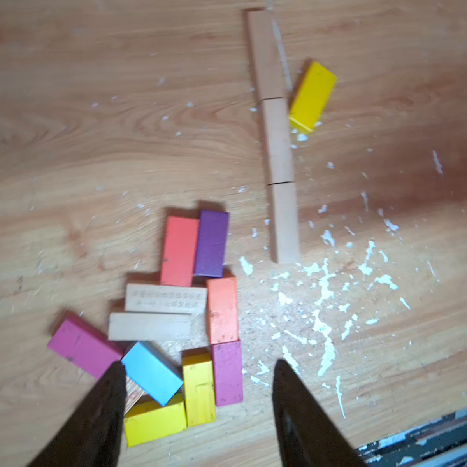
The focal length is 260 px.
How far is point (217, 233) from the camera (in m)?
0.25
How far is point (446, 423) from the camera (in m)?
0.33
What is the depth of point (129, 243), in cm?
25.2
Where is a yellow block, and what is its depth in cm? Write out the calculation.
Location: (312, 97)
Endpoints: (297, 92), (325, 104)
Size in pixels = sqrt((325 - 297)**2 + (104 - 92)**2) = 30 px
Actual size ~ 3.0 cm
Depth = focal length * actual size / size in pixels = 260 * 3.0 / 30 = 26.0 cm
